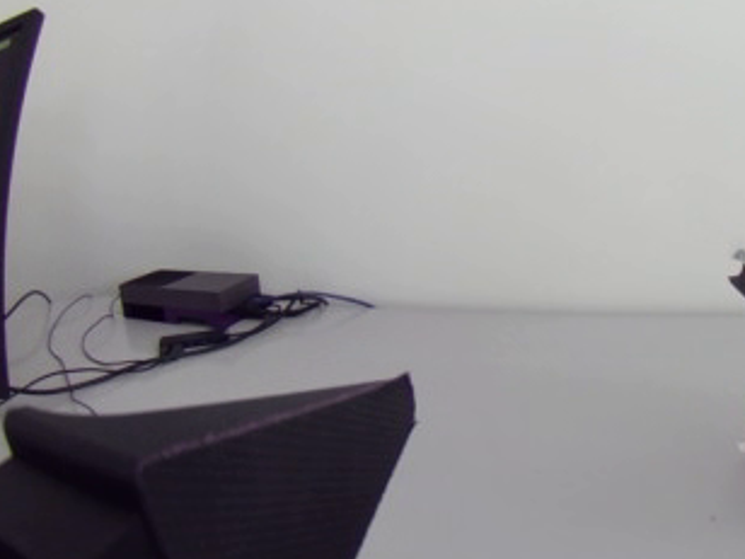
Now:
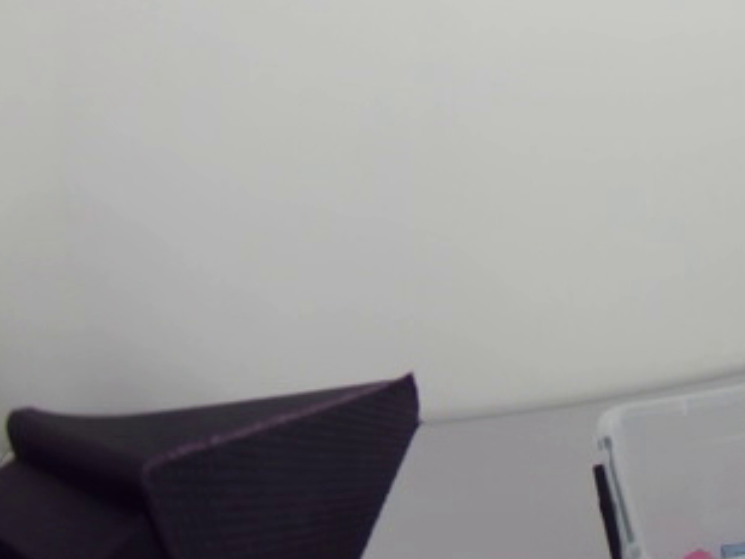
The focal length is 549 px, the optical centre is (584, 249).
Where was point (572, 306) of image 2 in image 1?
[686, 217]
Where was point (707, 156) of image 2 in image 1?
out of view
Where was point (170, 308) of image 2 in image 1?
[299, 171]
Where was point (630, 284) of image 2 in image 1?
[741, 206]
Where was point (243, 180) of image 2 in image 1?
[400, 60]
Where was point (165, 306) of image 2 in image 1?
[295, 169]
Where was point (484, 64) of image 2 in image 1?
out of view
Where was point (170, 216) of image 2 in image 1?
[320, 86]
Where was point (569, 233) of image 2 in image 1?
[693, 149]
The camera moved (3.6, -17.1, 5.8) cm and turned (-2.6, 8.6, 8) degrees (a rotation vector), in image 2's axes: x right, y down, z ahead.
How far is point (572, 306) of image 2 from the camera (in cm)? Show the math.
Match in image 1: (686, 217)
Lens distortion: small
Without the rotation = (686, 217) rotated by (2.6, -8.6, -8) degrees = (596, 185)
Shift in y = 185 − 306 = -121 px
Pixels from centre = 185 − 249 = -64 px
Depth = (focal length × move down − pixels from centre × move ahead) / shift = (549 × (-17.1) − (-64) × 5.8) / (-121) = (-9387.9 − (-371.2)) / (-121) = -9016.7 / (-121) = 74.5 cm
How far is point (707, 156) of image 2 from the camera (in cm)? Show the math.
Match in image 1: out of view, so can't triangulate
Depth by eye ≈ 72.8 cm
